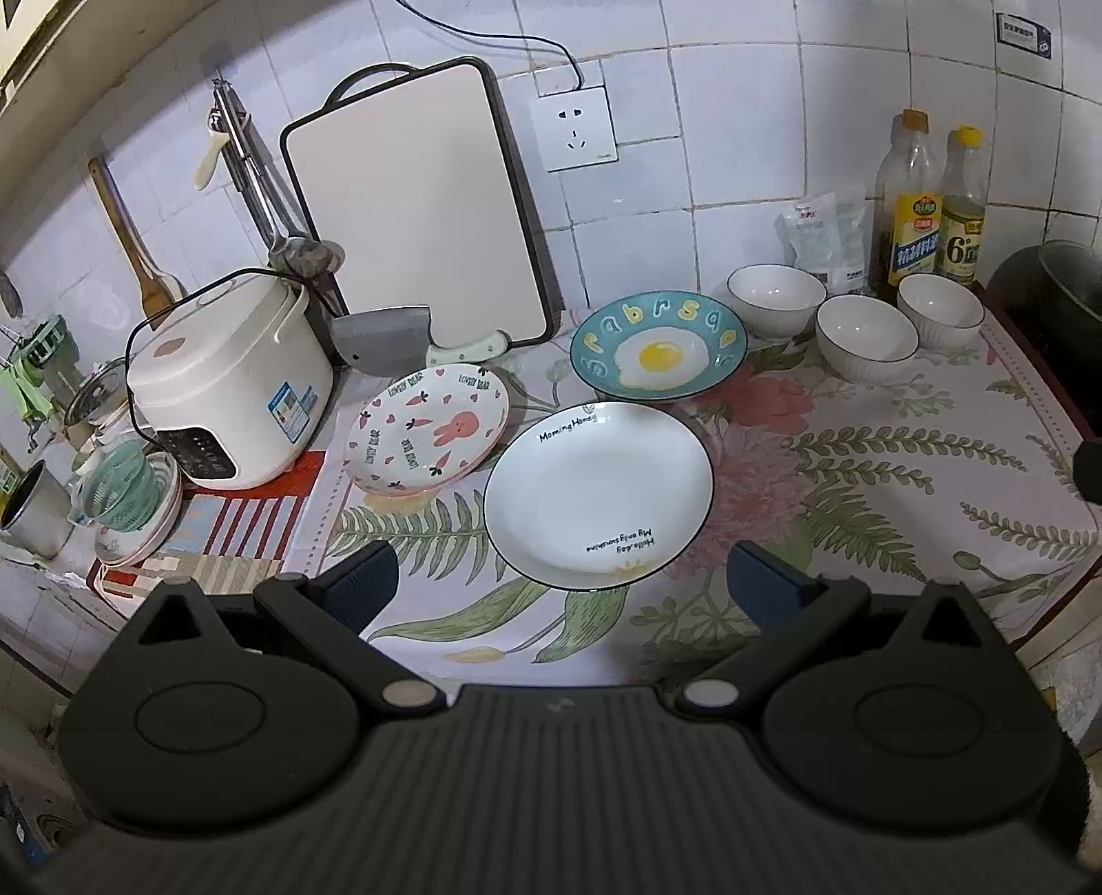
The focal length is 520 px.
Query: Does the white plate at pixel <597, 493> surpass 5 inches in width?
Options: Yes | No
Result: Yes
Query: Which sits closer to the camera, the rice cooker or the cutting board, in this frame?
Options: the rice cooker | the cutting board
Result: the rice cooker
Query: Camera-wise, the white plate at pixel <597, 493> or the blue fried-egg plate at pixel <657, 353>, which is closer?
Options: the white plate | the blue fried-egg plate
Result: the white plate
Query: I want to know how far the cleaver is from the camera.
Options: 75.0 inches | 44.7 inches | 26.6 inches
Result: 26.6 inches
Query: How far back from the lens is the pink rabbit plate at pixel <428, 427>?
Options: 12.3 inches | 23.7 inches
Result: 23.7 inches
